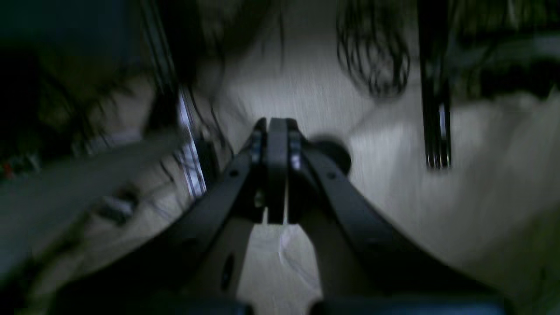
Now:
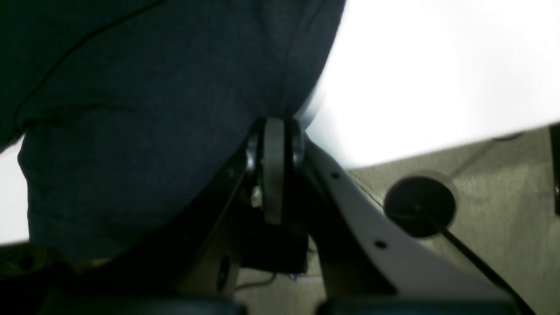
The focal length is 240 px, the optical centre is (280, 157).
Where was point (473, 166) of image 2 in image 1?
[364, 127]
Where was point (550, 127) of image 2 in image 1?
[419, 95]
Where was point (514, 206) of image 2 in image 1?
[392, 160]
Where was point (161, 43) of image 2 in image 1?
out of view
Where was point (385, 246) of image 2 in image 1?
on the gripper
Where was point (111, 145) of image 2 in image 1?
out of view
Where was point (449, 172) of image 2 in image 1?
[346, 130]
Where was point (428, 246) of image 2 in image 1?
hidden
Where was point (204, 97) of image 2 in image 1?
out of view
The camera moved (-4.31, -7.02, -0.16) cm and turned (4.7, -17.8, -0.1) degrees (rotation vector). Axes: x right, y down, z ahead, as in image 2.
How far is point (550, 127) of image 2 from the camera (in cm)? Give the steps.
Same point in image 1: (419, 95)
Lens distortion: too large to triangulate
Estimated depth ≈ 68.2 cm
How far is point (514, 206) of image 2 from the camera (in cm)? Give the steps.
Same point in image 1: (392, 160)
Lens distortion: small
Corrected for the turn = (392, 160) rotated by (-4.7, 17.8, 0.1) degrees = (503, 183)
Parallax in y = 183 − 206 = -23 px
Pixels from centre = 183 − 157 = 26 px
Depth = (focal length × move down − pixels from centre × move ahead) ÷ parallax = (240 × (-7.02) − 26 × (-0.16)) ÷ (-23) = (-1684.8 − (-4.16)) ÷ (-23) = -1680.64 ÷ (-23) = 73.1 cm
